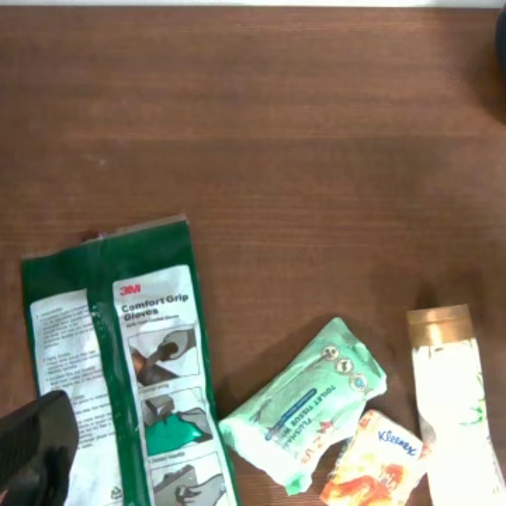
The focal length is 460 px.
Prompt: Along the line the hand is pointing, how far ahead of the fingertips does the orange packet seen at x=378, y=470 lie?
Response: Roughly 156 millimeters.

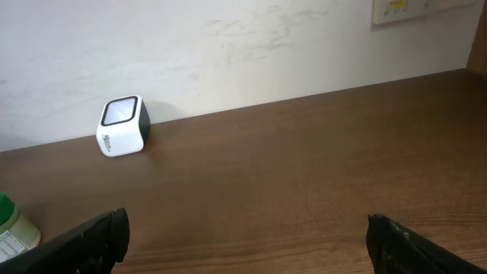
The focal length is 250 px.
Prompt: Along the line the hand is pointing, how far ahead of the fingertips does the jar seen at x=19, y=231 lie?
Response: Roughly 158 millimeters.

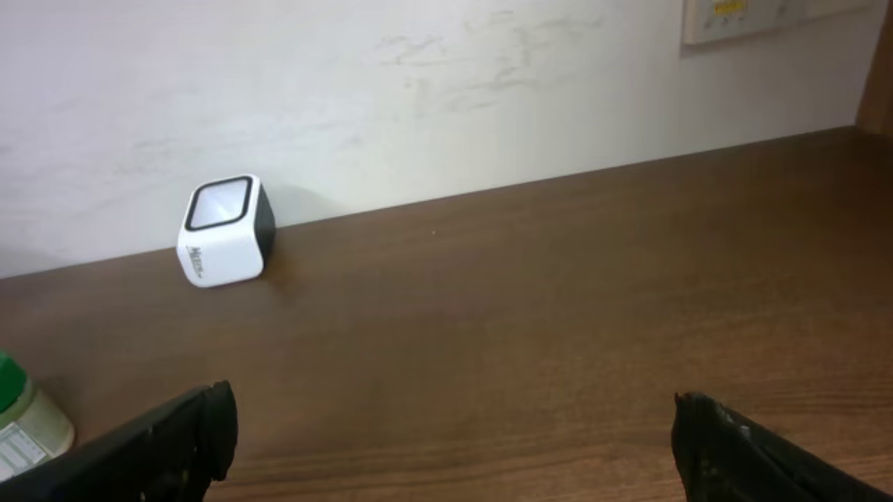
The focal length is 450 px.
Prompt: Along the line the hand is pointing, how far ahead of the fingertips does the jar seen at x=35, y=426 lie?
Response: Roughly 158 millimeters.

